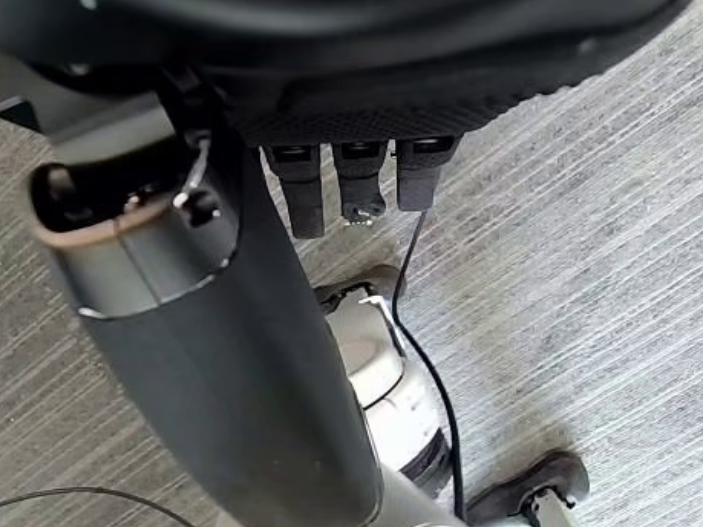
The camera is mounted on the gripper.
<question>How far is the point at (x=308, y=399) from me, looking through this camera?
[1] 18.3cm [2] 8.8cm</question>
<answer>[2]</answer>
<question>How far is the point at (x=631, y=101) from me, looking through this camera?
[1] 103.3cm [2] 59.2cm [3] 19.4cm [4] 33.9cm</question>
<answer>[2]</answer>
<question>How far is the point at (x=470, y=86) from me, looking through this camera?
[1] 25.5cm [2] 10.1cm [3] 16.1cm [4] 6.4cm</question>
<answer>[4]</answer>
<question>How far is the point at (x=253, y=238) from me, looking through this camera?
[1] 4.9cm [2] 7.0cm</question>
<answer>[2]</answer>
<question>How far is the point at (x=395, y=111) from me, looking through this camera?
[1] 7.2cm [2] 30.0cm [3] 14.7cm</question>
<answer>[1]</answer>
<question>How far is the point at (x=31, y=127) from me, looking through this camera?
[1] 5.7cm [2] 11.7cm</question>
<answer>[1]</answer>
